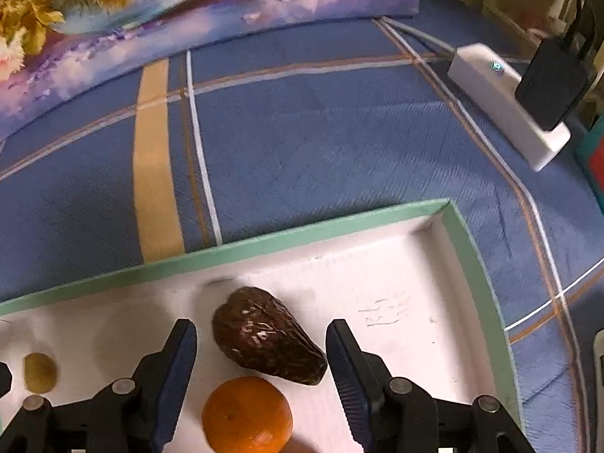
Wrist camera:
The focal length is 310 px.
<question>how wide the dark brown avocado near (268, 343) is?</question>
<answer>30 mm</answer>
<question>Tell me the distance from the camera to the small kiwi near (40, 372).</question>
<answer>138 mm</answer>
